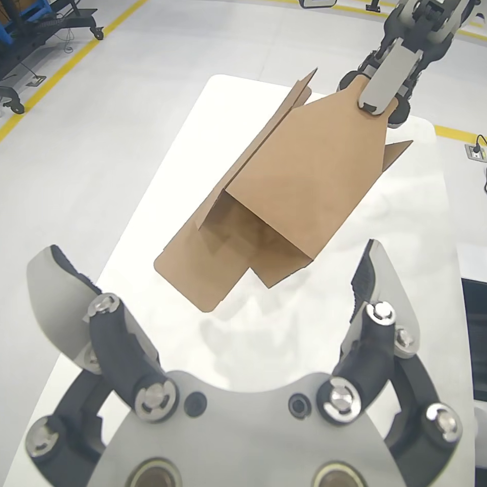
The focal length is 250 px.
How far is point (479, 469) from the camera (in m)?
0.485
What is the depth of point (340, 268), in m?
0.411
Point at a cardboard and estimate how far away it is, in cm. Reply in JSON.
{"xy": [305, 172], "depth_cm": 16.9}
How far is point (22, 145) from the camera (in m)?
1.350
